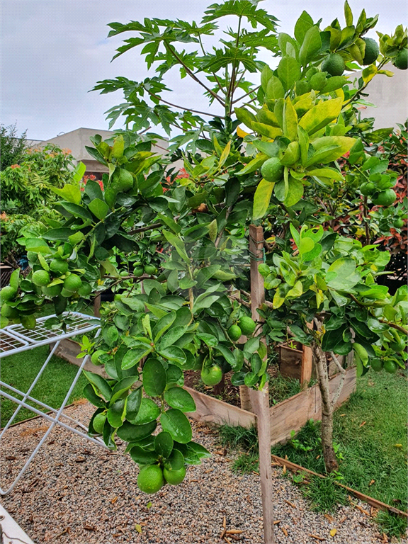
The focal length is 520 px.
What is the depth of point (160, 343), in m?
1.165
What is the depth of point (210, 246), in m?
1.411
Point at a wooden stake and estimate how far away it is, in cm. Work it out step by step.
Pixel: (263, 394)
Opposite edges: (251, 224), (268, 542)
Size in the image = √((268 − 251)² + (542 − 224)²) = 318 px
True size ≈ 111.2 cm
Distance from the camera = focal length × true size ÷ size in the image = 520 × 111.2 ÷ 318 = 181.8 cm
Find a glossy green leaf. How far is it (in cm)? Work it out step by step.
Pixel: (262, 198)
Opposite edges: (256, 219), (267, 181)
Size in the image = √((267 − 256)² + (219 − 181)²) = 40 px
True size ≈ 9.7 cm
Distance from the camera = focal length × true size ÷ size in the image = 520 × 9.7 ÷ 40 = 126.1 cm
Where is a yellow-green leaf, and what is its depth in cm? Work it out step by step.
Pixel: (321, 115)
Opposite edges: (302, 127), (342, 100)
Size in the image = √((342 − 302)² + (127 − 100)²) = 48 px
True size ≈ 11.2 cm
Distance from the camera = focal length × true size ÷ size in the image = 520 × 11.2 ÷ 48 = 121.3 cm
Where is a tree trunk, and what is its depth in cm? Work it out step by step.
Pixel: (324, 409)
Opposite edges: (316, 342), (331, 471)
Size in the image = √((331 − 316)² + (471 − 342)²) = 130 px
True size ≈ 64.4 cm
Distance from the camera = focal length × true size ÷ size in the image = 520 × 64.4 ÷ 130 = 257.6 cm
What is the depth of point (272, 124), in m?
1.278
